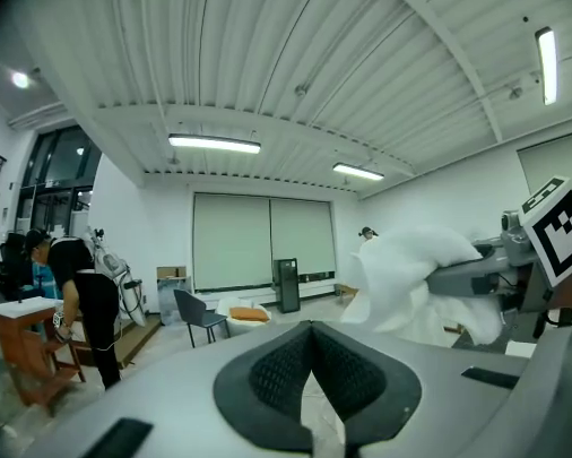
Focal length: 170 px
Please report the distance between the lens and the point at (215,290). (in cm) -> 357 centimeters
By how much does the camera's distance to the point at (348,150) exceed its distance to the point at (395,104)? (in cm) -> 89 centimeters
Distance of the point at (295,202) from the lens? (in cm) -> 459 centimeters
How far does the camera sit from the point at (303,313)? (in cm) -> 307 centimeters
what is distance between the point at (395,104) and the point at (303,313)
(in cm) -> 371 centimeters
